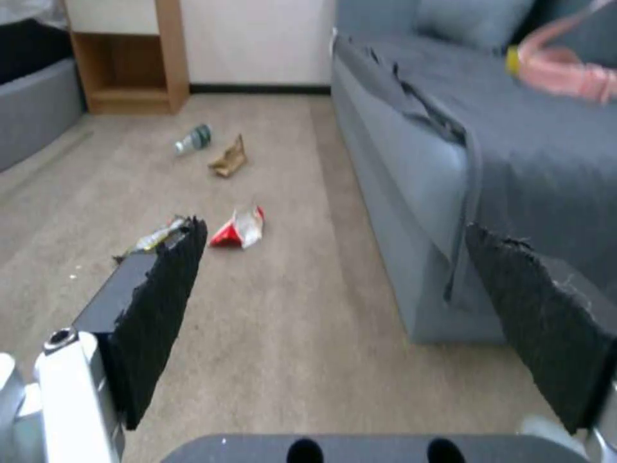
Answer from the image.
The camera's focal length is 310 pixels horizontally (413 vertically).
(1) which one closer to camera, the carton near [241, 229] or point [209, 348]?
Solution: Point [209, 348]
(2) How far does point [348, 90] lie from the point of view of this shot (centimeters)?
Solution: 111.3 cm
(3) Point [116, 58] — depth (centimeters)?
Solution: 162.1 cm
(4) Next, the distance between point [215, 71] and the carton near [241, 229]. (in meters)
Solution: 1.252 m
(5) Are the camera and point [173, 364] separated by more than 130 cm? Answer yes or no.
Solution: No
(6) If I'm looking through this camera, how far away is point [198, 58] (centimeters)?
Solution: 173.9 cm
